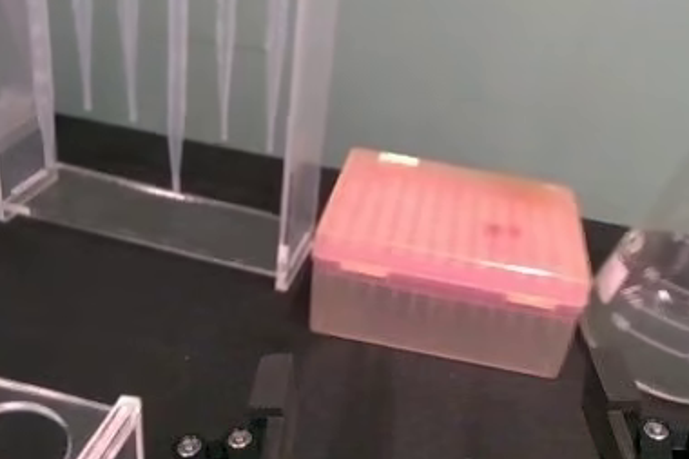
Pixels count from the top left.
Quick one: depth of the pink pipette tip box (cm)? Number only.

30.2

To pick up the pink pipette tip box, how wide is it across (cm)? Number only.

11.7

